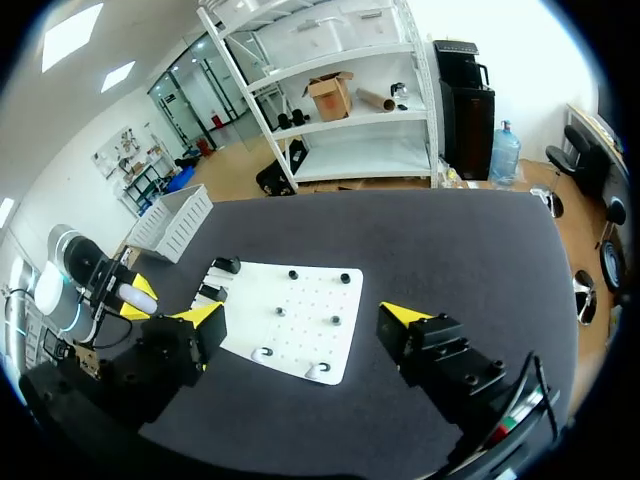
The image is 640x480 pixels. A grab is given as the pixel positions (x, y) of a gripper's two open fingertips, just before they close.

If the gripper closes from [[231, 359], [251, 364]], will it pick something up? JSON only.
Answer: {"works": false, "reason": "misses"}

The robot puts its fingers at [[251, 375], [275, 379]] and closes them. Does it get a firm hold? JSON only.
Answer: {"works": false, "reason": "misses"}

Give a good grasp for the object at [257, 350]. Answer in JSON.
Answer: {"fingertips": [[252, 348], [281, 362]]}

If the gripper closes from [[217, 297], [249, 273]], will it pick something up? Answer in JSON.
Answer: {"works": false, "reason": "misses"}

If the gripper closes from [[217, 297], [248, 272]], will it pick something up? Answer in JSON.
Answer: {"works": false, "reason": "misses"}

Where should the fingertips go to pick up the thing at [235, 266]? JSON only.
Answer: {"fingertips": [[226, 282], [241, 253]]}

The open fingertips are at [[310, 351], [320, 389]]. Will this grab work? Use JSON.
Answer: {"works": true}

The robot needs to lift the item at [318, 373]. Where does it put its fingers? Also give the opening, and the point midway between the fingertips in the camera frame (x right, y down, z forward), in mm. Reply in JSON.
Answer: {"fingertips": [[308, 360], [325, 379]], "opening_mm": 33, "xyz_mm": [11, 160, 210]}

